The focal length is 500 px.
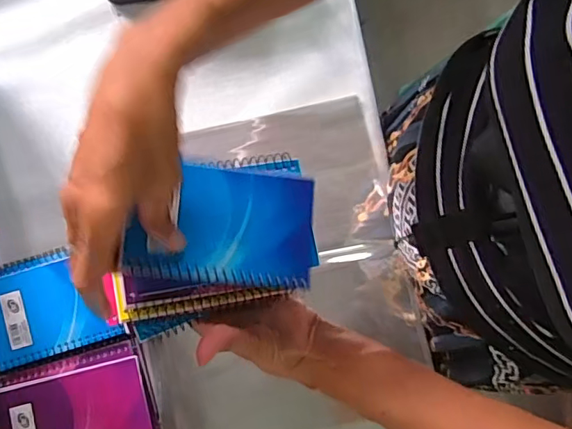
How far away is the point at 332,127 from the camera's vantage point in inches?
22.03

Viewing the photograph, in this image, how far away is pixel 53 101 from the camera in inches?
20.55

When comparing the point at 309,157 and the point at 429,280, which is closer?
the point at 429,280

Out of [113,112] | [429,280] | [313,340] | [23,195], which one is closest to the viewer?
[113,112]

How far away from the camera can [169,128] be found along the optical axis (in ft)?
0.86

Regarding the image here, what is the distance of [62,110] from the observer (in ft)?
1.72

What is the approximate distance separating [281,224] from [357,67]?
293mm

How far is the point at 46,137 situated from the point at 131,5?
0.18m

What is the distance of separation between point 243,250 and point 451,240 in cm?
14.8

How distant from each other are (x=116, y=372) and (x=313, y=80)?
0.37 m

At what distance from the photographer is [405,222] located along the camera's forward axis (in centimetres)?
44.4

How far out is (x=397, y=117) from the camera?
1.779ft

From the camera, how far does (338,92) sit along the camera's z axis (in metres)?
0.56

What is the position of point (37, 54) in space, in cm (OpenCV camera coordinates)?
(-27.9, -18.0, 53.2)

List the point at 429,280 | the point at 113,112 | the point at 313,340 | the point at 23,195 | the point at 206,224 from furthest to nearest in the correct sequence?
the point at 23,195 → the point at 429,280 → the point at 313,340 → the point at 206,224 → the point at 113,112

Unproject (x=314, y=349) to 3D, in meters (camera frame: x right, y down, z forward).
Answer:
(0.021, 0.102, 0.381)

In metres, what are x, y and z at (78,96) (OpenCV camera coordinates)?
(-0.230, -0.132, 0.530)

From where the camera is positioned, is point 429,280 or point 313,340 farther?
point 429,280

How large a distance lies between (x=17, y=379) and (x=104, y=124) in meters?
0.30

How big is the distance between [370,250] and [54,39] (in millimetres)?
419

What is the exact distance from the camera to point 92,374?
16.44 inches

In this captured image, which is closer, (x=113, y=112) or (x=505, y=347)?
(x=113, y=112)

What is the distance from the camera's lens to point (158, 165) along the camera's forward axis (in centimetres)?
26.2
